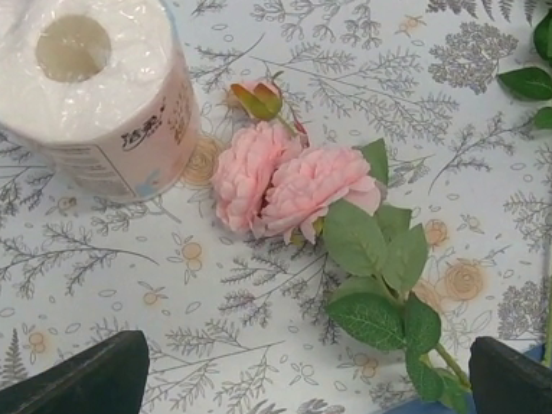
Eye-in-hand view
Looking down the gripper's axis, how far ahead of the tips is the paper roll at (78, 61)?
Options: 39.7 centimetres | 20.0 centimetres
20.0 centimetres
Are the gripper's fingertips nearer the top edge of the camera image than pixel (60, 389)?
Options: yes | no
yes
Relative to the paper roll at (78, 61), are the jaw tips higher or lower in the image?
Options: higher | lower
lower
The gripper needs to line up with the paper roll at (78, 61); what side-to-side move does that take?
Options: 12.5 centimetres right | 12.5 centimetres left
12.5 centimetres left
